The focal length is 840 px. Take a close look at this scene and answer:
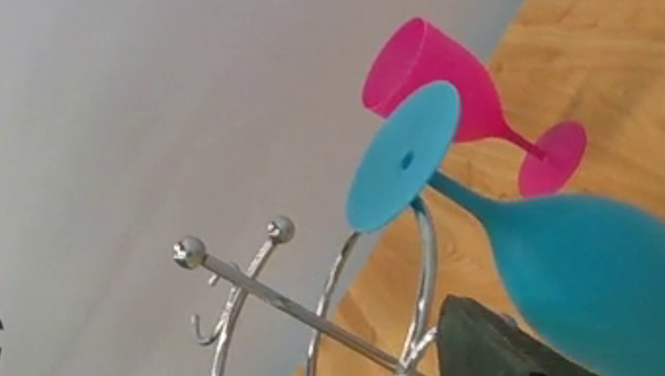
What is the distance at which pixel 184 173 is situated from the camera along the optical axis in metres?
0.920

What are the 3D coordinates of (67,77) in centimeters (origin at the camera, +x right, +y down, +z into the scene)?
(-28.0, -11.6, 86.5)

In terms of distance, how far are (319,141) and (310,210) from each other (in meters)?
0.080

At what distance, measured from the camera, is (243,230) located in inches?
37.46

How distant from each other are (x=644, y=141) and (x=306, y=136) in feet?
1.322

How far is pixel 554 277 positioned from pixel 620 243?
3.2 centimetres

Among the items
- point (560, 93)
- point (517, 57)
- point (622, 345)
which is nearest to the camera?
point (622, 345)

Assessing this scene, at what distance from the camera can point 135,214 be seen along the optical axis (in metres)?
0.916

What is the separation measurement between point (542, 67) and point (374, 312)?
0.288 metres

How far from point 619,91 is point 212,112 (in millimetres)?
419

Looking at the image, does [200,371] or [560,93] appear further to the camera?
[200,371]

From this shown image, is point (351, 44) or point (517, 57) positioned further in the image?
point (351, 44)

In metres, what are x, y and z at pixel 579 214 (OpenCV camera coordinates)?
(0.107, 0.012, 0.382)

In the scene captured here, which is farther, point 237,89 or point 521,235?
point 237,89

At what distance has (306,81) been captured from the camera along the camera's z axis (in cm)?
93.2

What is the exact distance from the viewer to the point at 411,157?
36.7 centimetres

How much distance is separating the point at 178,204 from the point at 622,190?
18.97 inches

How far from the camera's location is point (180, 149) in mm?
913

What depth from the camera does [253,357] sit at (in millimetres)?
990

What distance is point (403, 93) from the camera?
637 mm

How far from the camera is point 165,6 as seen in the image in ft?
2.869

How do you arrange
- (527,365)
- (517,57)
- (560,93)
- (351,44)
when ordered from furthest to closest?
(351,44)
(517,57)
(560,93)
(527,365)

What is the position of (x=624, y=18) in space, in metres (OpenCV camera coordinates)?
(0.245, -0.143, 0.740)
